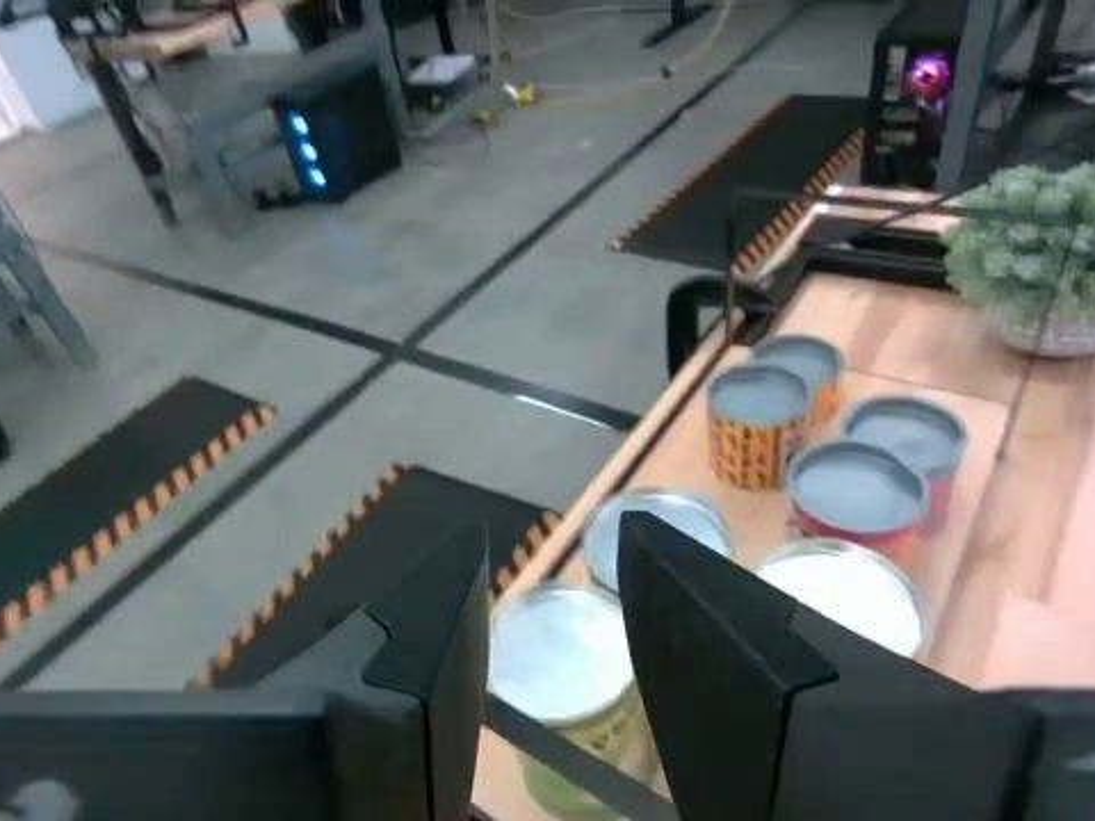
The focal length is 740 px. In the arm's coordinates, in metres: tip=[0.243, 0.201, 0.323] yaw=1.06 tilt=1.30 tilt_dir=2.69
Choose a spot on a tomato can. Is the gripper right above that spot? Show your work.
Tomato can: at (856, 491)
Spot straight below the gripper: below the image
Offset right in the image ~ 0.141 m
Offset up in the image ~ 0.199 m
Image right, in the arm's axes = (cos(yaw), sin(yaw)) = (cos(1.06), sin(1.06)) = (0.489, 0.872)
Image up, in the arm's axes = (-sin(yaw), cos(yaw)) = (-0.872, 0.489)
Move = offset right * image right + offset up * image up = 0.141 * (0.489, 0.872) + 0.199 * (-0.872, 0.489) = (-0.105, 0.220) m
Goal = tip + move = (0.243, 0.201) + (-0.105, 0.220) = (0.138, 0.421) m
Distance to move = sqrt((-0.105)**2 + 0.220**2) = 0.244 m
Lined up (within 0.02 m)? 0.244 >= 0.02, so no
